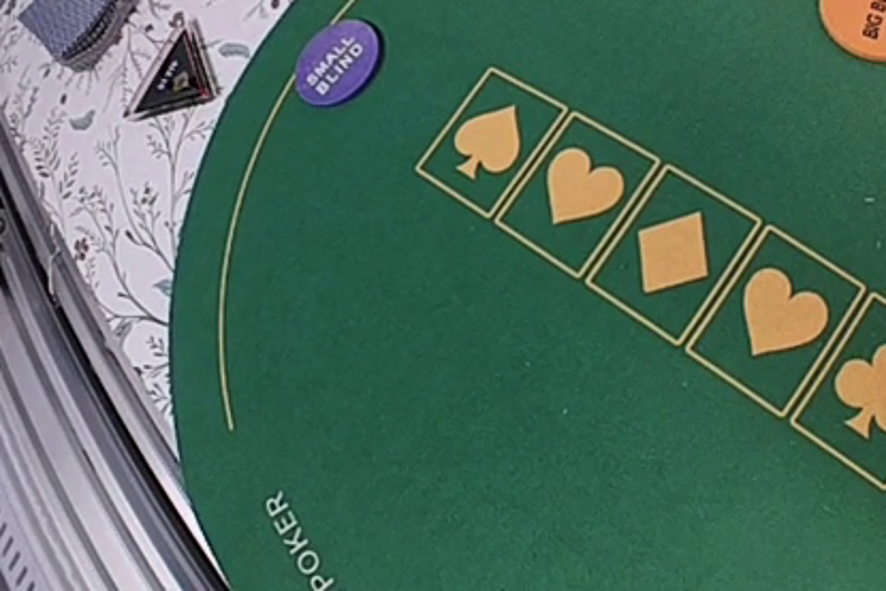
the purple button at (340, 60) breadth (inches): 1.9
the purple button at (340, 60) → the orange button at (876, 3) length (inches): 9.5
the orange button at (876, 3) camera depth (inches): 9.9
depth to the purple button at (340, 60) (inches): 12.9
